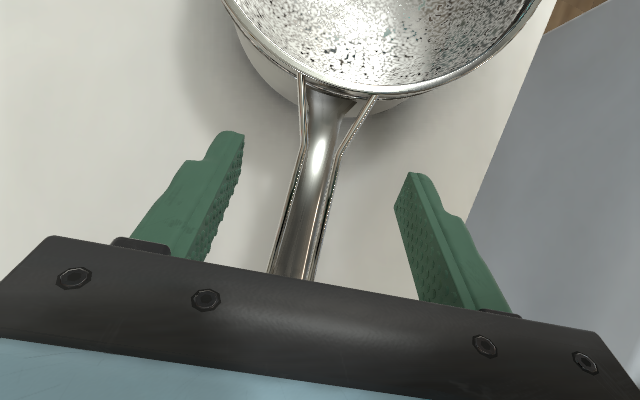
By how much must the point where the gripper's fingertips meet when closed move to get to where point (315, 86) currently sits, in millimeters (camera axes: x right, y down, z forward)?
(-4, -47, 30)

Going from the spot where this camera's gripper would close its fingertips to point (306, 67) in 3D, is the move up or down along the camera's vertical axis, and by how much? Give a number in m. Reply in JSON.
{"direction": "up", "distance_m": 0.051}

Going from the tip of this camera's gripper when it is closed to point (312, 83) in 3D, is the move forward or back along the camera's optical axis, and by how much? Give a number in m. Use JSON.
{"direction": "forward", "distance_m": 0.032}

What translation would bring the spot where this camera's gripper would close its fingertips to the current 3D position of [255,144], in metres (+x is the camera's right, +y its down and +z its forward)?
(-0.052, -0.031, 0.121)

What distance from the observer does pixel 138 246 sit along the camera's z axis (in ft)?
0.250

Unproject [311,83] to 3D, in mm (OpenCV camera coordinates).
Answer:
(-4, -61, 184)

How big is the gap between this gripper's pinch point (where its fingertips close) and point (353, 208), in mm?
137

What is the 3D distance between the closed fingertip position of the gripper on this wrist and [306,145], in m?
0.026

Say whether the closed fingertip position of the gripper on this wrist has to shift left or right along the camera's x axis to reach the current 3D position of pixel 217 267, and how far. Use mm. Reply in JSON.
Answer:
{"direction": "left", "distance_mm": 20}

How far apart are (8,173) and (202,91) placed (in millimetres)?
153

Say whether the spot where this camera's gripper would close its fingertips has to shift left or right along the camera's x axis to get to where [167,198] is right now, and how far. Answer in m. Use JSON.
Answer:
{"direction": "left", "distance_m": 0.044}

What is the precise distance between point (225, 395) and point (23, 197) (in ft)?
0.977

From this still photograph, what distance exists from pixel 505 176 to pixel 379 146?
49.0cm

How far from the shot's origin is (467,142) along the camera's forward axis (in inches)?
11.45

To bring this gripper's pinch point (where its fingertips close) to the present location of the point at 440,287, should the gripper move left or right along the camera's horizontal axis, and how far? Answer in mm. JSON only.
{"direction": "right", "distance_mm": 34}

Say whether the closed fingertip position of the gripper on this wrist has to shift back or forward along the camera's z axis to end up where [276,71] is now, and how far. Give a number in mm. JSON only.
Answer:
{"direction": "forward", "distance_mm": 56}

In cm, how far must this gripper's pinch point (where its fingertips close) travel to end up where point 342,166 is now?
13.1

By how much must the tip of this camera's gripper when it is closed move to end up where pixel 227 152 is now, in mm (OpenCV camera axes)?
(-35, -5, -25)

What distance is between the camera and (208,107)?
0.267 m

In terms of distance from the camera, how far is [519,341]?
0.220 ft
